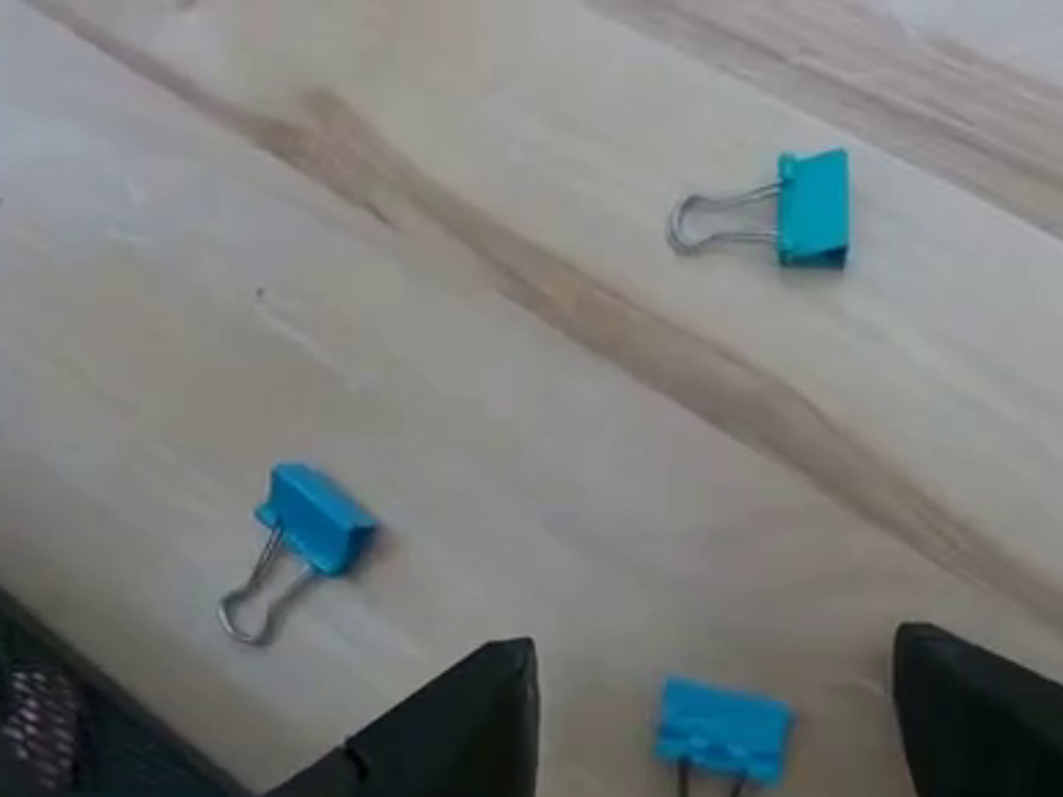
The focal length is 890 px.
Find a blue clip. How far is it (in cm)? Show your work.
Pixel: (314, 520)
Edges: (262, 645), (331, 483)
Span in the image = sqrt((331 - 262)**2 + (645 - 483)**2) = 176 px
True span ~ 2.6 cm
Depth = focal length * true span / span in the image = 890 * 2.6 / 176 = 13.1 cm
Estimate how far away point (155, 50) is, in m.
0.164
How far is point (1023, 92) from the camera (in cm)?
13.4
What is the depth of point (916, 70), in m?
0.138
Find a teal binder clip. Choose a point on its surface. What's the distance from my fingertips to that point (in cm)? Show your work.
Where the fingertips would meet: pixel (713, 656), depth ~ 11.0 cm
Teal binder clip: pixel (808, 188), depth ~ 13.4 cm
Ahead = object depth - fingertip depth = 13.4 - 11.0 = 2.4 cm
Right of the fingertips ~ 1.7 cm
Down from the fingertips ~ -6.6 cm
Distance = sqrt(ahead**2 + right**2 + down**2) = sqrt(2.4**2 + 1.7**2 + (-6.6)**2) = 7.2 cm
